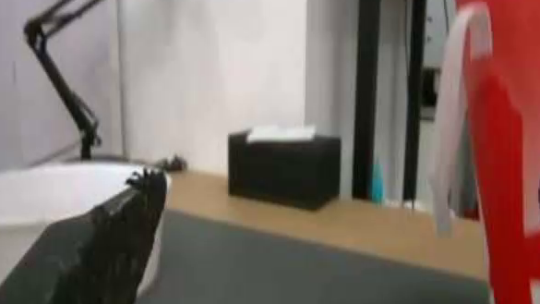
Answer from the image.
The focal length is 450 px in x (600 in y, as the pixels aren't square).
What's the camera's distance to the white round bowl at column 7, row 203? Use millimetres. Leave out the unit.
559

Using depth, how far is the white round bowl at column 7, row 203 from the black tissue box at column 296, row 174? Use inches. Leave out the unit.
18.2

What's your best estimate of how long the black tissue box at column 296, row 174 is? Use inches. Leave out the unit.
9.0

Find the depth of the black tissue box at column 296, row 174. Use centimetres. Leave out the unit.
86.1

